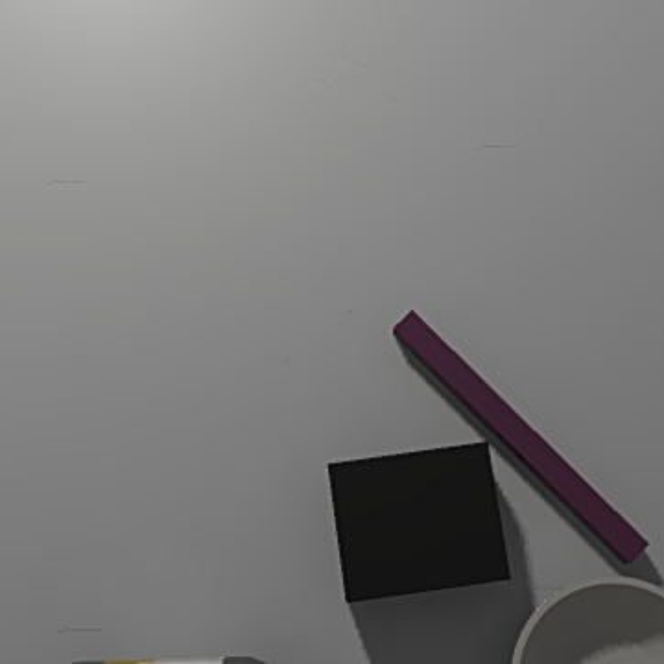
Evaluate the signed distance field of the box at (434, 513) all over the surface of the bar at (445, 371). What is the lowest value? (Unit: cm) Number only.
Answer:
1.0
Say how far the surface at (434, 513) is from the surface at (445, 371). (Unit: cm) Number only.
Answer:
7.3
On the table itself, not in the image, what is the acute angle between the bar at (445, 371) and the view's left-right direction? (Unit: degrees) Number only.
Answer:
46
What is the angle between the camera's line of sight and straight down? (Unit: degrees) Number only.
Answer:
13
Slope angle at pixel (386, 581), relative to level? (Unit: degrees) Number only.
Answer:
0
